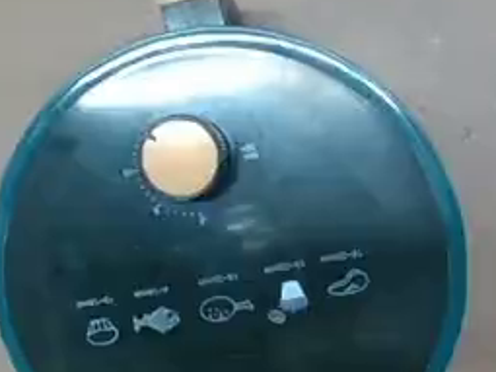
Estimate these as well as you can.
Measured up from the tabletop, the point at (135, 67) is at 26 cm.
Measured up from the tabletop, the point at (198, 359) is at 26 cm.
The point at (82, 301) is 26 cm above the tabletop.
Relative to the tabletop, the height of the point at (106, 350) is 26 cm.
